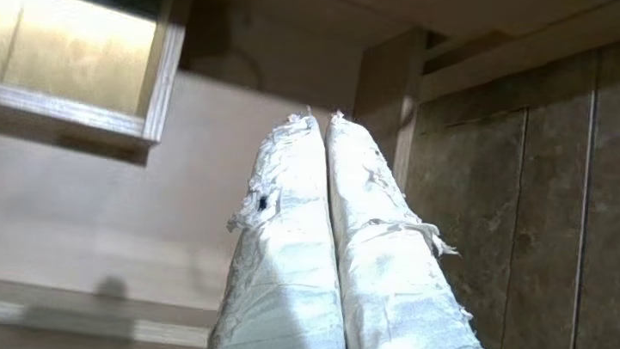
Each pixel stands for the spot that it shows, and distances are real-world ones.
d(pixel x=106, y=78, pixel x=600, y=163)	514 mm
d(pixel x=279, y=84, pixel x=496, y=228)	303 mm
d(pixel x=452, y=180, pixel x=35, y=22)	528 mm
closest between pixel x=452, y=180 and pixel x=58, y=37	Pixel x=58, y=37
